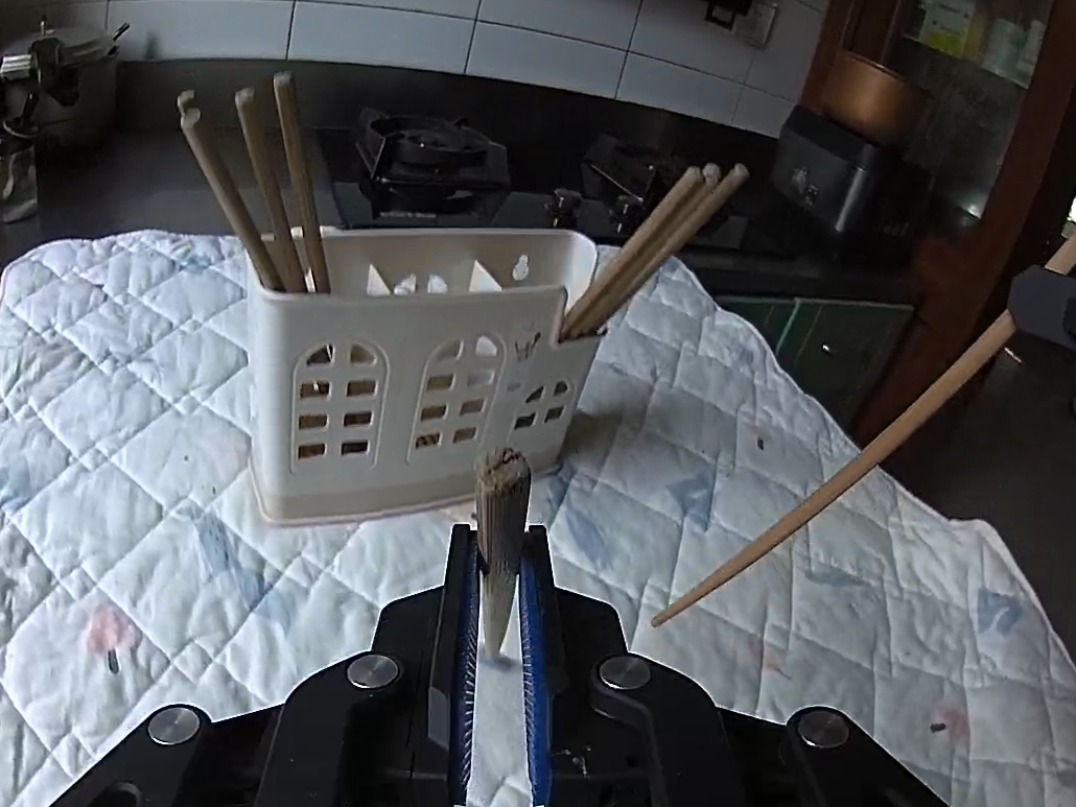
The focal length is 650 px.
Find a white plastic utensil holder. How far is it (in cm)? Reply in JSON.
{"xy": [433, 360], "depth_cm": 30.1}
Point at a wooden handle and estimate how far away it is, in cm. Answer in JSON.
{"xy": [1002, 332], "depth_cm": 13.6}
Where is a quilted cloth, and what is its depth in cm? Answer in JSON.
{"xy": [90, 572], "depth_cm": 27.0}
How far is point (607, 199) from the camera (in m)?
1.014
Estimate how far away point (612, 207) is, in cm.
98.1
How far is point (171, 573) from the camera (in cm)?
28.4
